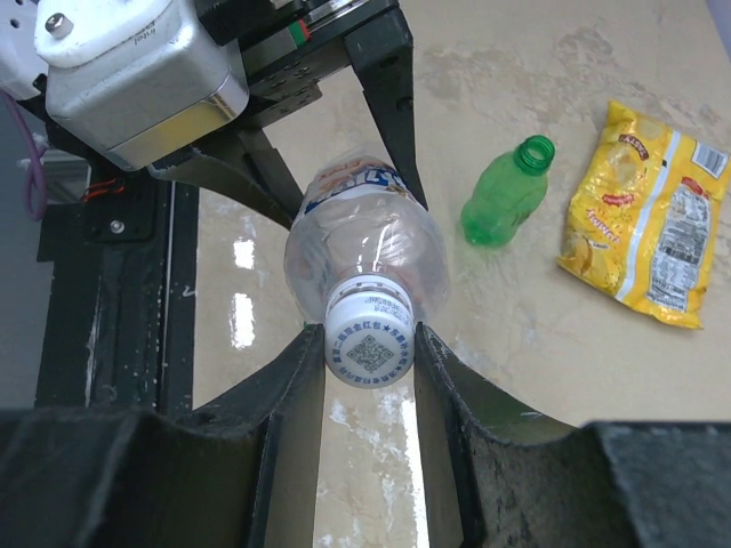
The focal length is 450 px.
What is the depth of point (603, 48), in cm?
60.1
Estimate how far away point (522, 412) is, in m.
0.078
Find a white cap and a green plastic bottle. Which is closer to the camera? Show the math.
White cap: at (369, 322), depth ≈ 14.2 cm
Green plastic bottle: at (511, 188), depth ≈ 38.9 cm
Comparison: 14.2 < 38.9
Closer: white cap
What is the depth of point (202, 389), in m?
0.439
